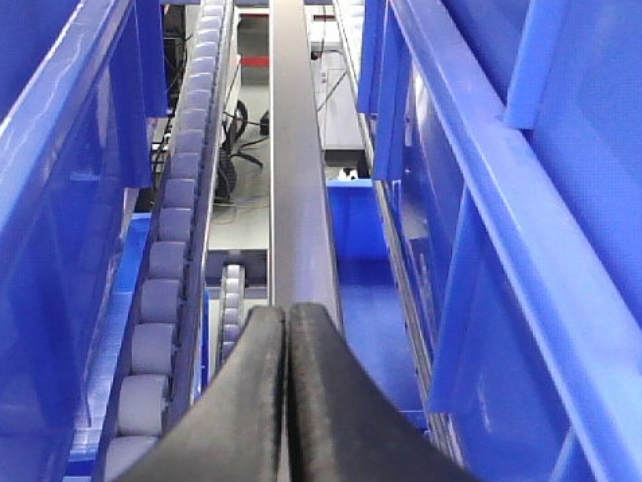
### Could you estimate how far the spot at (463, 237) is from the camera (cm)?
25.3

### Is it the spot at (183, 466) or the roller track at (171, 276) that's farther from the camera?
roller track at (171, 276)

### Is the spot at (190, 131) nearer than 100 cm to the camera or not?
yes

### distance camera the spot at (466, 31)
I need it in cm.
30.0

